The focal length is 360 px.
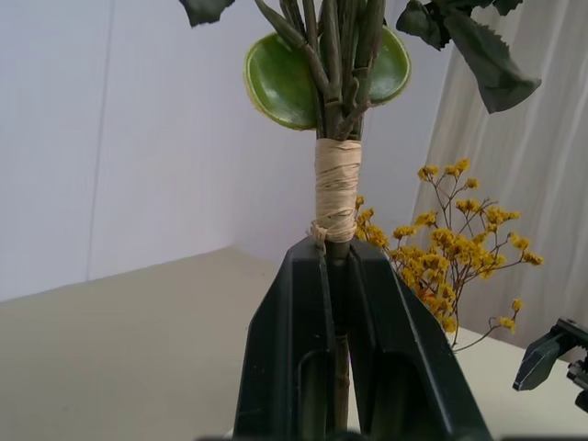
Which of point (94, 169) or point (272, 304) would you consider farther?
point (94, 169)

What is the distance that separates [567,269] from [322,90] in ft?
4.824

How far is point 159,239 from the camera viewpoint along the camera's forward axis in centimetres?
74.0

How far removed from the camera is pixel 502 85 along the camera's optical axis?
94 mm

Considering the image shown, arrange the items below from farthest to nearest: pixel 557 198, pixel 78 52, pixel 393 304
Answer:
pixel 557 198, pixel 78 52, pixel 393 304

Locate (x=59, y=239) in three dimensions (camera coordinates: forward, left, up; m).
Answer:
(0.559, 0.364, -0.027)

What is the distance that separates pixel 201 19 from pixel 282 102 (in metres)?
0.031

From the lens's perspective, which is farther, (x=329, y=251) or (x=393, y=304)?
(x=329, y=251)

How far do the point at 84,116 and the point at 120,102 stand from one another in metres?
0.066

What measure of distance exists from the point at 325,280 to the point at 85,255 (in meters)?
0.641

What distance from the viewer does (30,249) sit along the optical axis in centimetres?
52.5

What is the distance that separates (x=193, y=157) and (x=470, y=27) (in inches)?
28.60

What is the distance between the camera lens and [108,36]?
0.545 m

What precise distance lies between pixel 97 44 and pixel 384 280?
622 mm

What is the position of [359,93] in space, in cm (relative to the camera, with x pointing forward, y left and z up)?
(8.9, -1.6, 3.2)

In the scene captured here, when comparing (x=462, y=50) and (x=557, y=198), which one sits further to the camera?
(x=557, y=198)

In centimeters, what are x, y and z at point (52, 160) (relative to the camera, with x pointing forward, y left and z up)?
(52.2, 35.0, 9.0)

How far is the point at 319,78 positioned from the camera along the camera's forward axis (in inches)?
3.47

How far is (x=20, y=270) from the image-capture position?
20.43 inches

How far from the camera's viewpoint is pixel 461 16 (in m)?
0.093

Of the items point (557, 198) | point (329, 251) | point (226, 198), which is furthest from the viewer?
point (557, 198)

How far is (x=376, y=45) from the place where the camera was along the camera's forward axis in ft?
0.293

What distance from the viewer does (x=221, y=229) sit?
2.974 ft
